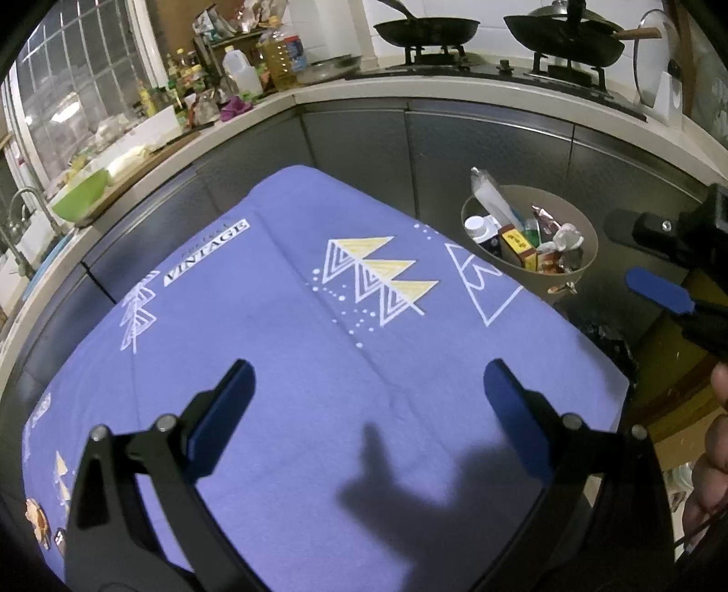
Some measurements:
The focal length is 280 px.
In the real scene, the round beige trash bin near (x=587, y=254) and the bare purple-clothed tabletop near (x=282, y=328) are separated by 41.9 cm, point to point.
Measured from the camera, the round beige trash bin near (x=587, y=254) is 31.9 cm away.
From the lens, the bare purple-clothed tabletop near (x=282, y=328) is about 26.3 cm away.
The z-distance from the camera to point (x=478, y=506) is 13.8 cm.
